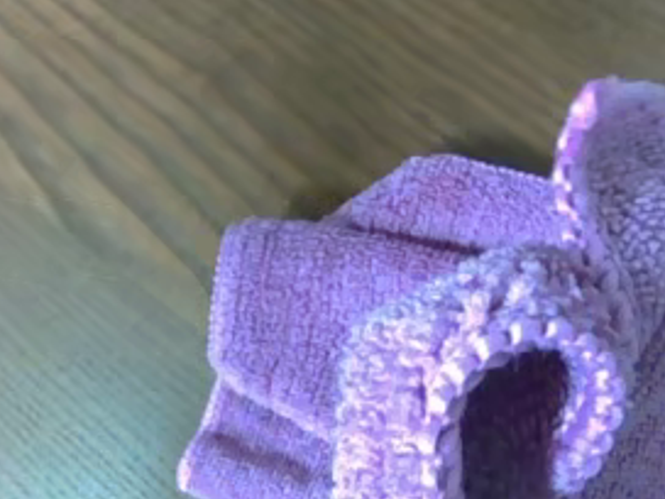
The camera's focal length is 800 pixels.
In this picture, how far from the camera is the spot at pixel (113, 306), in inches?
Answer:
10.7 in.
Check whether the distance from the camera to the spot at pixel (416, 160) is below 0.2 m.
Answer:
No.
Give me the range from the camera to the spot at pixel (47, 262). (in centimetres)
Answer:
The camera is 28.3 cm from the spot at pixel (47, 262).
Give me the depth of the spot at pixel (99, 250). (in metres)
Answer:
Somewhere near 0.278 m.
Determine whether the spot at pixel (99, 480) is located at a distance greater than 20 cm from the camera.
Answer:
Yes.
